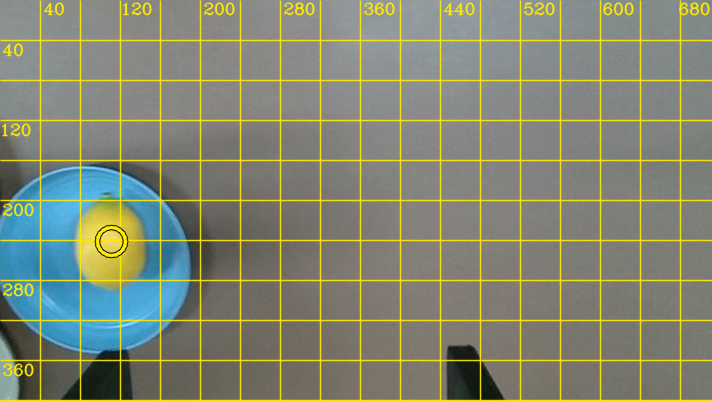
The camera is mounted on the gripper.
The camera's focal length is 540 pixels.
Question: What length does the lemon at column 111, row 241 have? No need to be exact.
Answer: about 3 inches

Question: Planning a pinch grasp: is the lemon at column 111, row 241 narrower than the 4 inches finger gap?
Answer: yep

